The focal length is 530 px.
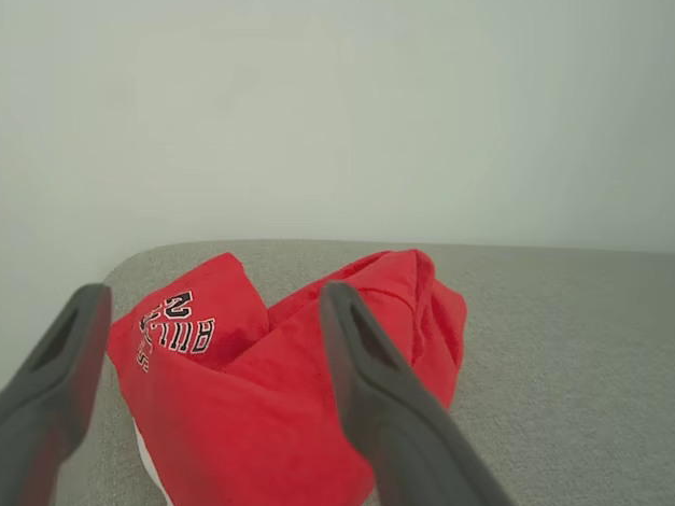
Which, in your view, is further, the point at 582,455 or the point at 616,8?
the point at 616,8

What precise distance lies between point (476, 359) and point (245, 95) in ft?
0.978

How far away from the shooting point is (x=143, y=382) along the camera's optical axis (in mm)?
248

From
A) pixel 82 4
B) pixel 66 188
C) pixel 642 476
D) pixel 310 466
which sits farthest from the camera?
pixel 66 188

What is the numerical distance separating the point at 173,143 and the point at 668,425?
43.4cm

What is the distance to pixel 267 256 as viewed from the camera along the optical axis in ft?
1.555

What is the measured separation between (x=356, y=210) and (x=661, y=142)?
0.335 m

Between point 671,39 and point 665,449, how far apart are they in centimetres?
41.2

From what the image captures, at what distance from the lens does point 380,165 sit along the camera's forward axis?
56.2 cm

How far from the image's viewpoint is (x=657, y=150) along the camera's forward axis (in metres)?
0.642

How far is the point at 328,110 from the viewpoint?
515 millimetres

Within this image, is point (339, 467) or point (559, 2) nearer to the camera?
point (339, 467)

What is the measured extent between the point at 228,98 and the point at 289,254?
15.2cm

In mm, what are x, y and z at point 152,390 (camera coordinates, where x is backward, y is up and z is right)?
(-238, -65, -88)

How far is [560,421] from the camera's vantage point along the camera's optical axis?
0.343 m

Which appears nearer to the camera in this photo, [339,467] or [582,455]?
[339,467]

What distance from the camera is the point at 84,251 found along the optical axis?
514 millimetres

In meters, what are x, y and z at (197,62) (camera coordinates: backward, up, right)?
(-0.458, 0.166, -0.122)

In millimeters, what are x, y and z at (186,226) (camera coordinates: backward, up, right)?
(-533, 28, -156)

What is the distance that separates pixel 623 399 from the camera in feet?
1.230

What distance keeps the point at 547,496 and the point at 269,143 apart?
366 millimetres

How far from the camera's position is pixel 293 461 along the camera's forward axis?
0.208 meters

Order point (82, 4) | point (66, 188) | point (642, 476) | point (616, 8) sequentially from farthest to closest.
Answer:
point (616, 8) > point (66, 188) > point (82, 4) > point (642, 476)
